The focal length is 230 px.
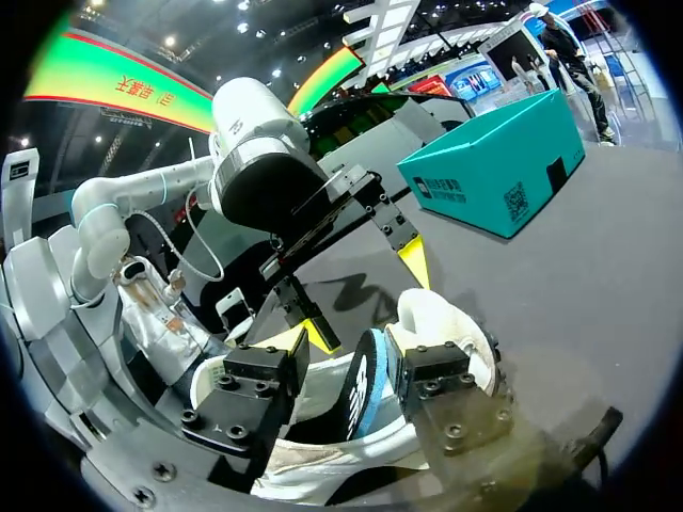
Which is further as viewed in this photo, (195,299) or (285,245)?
(195,299)

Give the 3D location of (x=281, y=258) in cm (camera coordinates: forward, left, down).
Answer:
(19.9, 5.7, 1.1)

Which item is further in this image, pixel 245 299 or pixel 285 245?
pixel 245 299

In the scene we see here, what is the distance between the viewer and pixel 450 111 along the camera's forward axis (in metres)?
2.180

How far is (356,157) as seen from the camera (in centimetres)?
229.9

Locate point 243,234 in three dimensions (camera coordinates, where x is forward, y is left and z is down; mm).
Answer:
(2533, 1205, -148)

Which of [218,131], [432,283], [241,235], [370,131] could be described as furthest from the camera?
[241,235]

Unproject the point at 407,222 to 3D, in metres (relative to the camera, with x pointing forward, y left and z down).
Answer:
(0.152, -0.044, -0.017)

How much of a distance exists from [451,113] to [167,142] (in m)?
6.339

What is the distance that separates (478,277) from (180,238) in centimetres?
350.6

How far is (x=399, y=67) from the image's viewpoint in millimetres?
5522

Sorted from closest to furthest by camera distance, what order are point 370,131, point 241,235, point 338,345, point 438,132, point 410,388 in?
point 410,388 → point 338,345 → point 438,132 → point 370,131 → point 241,235

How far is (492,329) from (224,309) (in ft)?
8.673

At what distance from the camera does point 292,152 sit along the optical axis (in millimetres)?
152

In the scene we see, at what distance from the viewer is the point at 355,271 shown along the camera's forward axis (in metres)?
0.517

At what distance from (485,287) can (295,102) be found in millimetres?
6904

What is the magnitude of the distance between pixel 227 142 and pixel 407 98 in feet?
8.739

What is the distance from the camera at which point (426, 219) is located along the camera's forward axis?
0.516 metres

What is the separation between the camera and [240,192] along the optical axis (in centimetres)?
13.6

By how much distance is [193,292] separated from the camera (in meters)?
2.662

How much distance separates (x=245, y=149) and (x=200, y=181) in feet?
1.767

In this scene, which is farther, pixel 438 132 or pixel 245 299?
pixel 245 299

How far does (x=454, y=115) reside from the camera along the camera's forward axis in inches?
86.27
